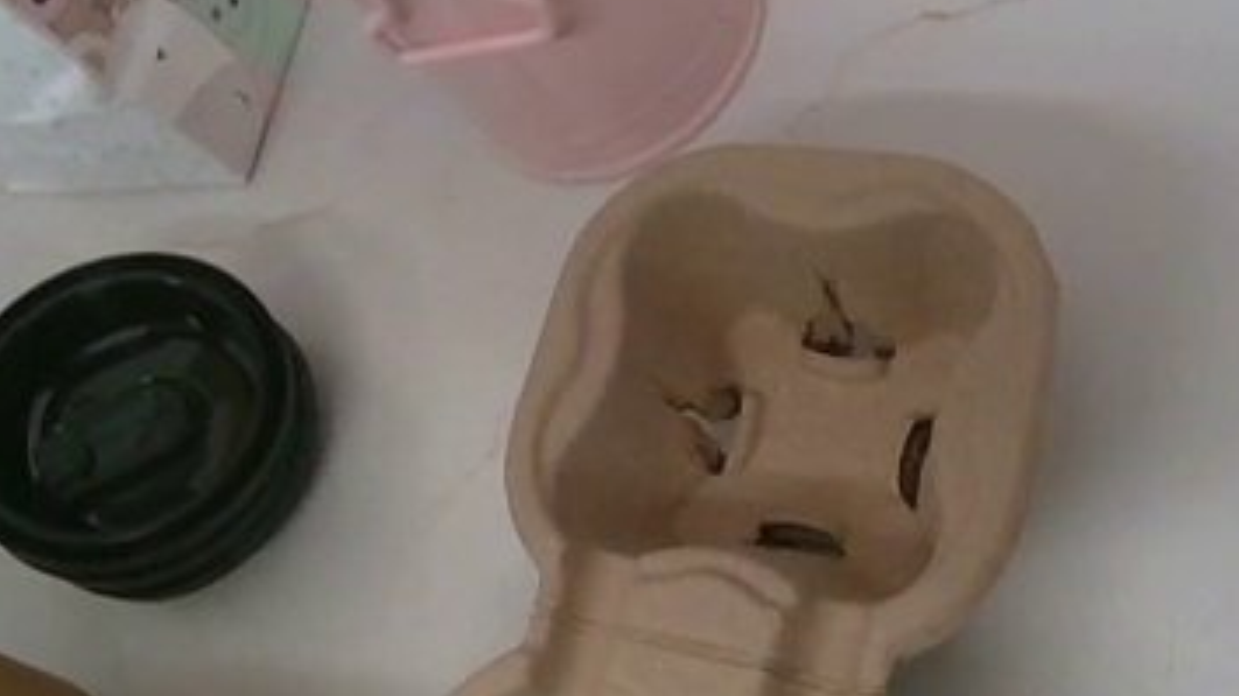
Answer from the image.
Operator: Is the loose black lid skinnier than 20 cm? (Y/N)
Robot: Y
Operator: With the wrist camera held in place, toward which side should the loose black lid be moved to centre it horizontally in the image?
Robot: right
